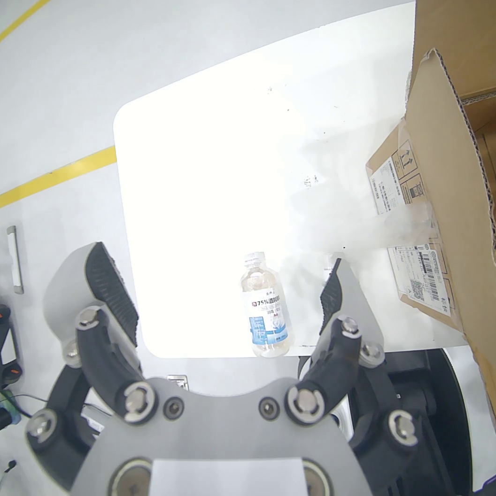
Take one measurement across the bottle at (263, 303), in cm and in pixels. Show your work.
True span ≈ 17.9 cm
Opposite edges: (252, 252), (276, 356)
Apparent span = √((276 − 252)² + (356 − 252)²) = 107 px
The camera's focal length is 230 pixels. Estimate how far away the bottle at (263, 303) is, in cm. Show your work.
Depth = focal length × true span / apparent span = 230 × 17.9 / 107 = 38.5 cm
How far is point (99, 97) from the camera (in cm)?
134.1
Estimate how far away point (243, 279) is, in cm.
38.6
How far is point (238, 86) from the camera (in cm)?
43.6
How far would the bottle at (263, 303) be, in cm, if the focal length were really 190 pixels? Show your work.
Depth = focal length × true span / apparent span = 190 × 17.9 / 107 = 31.8 cm
